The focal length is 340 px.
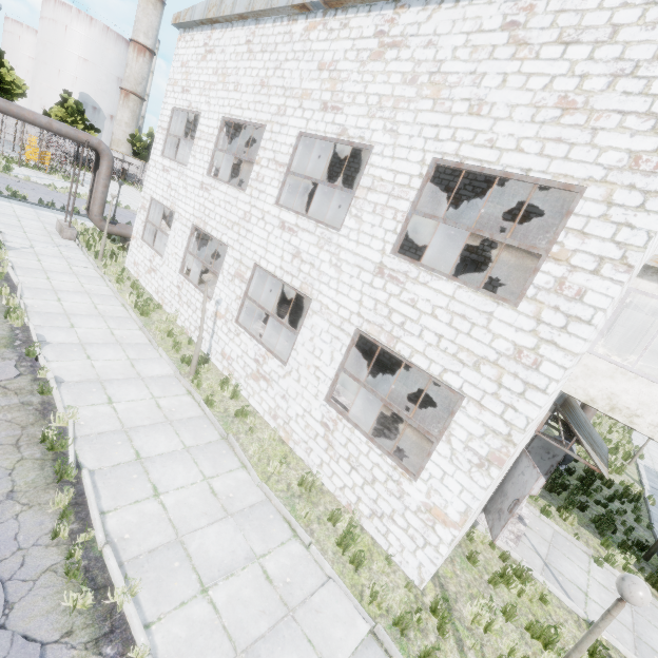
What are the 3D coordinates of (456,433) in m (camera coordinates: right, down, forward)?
(2.44, 2.02, 6.49)

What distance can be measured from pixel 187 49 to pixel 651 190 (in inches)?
675

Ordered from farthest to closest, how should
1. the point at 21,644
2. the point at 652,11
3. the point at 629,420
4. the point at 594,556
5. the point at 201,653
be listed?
the point at 594,556
the point at 629,420
the point at 652,11
the point at 201,653
the point at 21,644

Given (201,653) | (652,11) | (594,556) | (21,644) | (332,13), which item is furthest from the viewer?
(594,556)

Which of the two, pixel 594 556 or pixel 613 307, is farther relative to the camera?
pixel 594 556

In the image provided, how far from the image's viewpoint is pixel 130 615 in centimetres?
457

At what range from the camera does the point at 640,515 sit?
13.3m

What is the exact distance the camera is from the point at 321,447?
339 inches

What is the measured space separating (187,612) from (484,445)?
545 cm

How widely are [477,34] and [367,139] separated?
2.76 m

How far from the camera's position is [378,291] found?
773cm

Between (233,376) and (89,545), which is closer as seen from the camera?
(89,545)

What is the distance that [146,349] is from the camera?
11.0 m

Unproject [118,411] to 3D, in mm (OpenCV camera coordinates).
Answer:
(-5008, 1972, 8037)

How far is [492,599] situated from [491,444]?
3.47m

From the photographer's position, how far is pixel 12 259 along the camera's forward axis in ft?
43.1

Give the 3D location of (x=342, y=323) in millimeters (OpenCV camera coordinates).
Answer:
(325, -141, 8343)

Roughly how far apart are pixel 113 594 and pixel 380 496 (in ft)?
16.3

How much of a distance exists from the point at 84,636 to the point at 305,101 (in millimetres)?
11805

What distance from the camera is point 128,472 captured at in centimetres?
666

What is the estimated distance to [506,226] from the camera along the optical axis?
14.6 m

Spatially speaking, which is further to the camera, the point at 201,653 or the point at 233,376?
the point at 233,376

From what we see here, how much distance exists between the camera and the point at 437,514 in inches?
262
